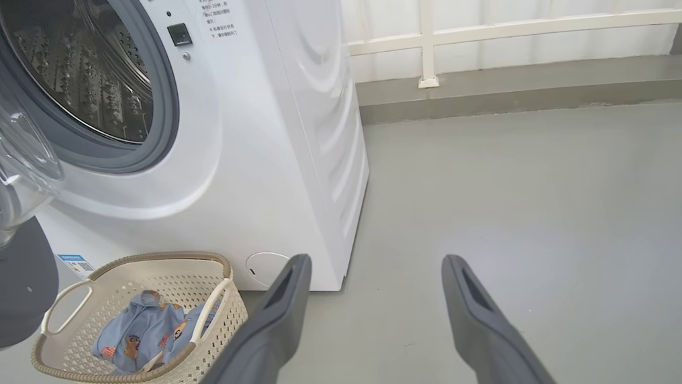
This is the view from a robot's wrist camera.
Operator: What depth does the camera see the spot at pixel 133,212 at? (Unit: cm) Digits only.
Robot: 56.6
Operator: Tell me whether the spot at pixel 181,323 is closer to the camera than the spot at pixel 482,150.
Robot: Yes
Operator: Please determine how far apart the spot at pixel 107,211 and the spot at pixel 415,229 are. (Unit: cm) Digits only.
Robot: 56.5
Operator: Depth reading at the spot at pixel 562,338? (Unit: cm) Digits only.
Robot: 45.5
Operator: Depth of the spot at pixel 107,211 from the viewer? (Unit: cm) Digits only.
Robot: 57.1
Operator: Report the depth value at the spot at pixel 415,229. (Unit: cm) Digits only.
Robot: 71.2
Operator: Can you measure the spot at pixel 482,150 to the spot at pixel 181,323? (Unit: cm) Digits only.
Robot: 81.8
Operator: What distance is the spot at pixel 350,262 from the camera at? (Unit: cm) Digits only.
Robot: 67.5
